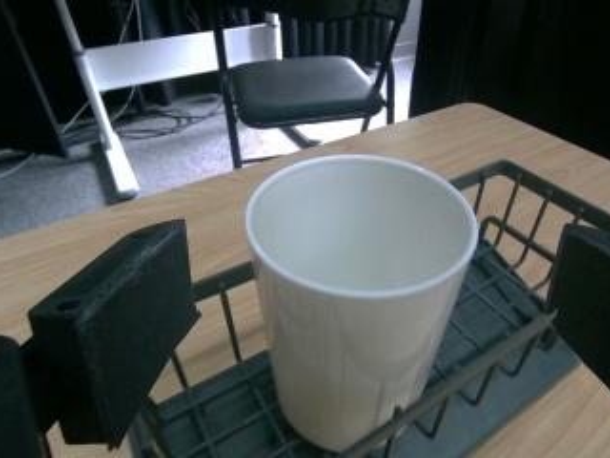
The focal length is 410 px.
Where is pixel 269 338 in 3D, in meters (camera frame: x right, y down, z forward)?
(-0.012, 0.038, 0.142)

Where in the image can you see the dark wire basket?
(517, 205)

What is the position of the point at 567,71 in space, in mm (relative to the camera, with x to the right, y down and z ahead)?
(772, -463, 1161)

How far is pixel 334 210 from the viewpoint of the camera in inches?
6.57

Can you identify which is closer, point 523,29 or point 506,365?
point 506,365

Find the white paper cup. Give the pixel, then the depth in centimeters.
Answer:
(361, 294), 10.1 centimeters

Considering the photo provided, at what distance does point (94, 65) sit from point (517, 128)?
1.450 metres

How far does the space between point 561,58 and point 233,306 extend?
131.4 centimetres

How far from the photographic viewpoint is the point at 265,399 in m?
0.189

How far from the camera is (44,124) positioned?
1326 mm

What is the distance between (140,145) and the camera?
5.546ft

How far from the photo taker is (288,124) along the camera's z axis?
98.7 centimetres

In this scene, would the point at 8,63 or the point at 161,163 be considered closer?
the point at 8,63

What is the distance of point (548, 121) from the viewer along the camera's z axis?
1247 mm

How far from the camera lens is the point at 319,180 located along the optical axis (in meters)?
0.159

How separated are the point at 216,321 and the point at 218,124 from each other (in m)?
1.648

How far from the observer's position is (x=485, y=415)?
8.27 inches

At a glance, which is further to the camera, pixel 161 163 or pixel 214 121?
pixel 214 121

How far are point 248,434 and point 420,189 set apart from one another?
0.126 m
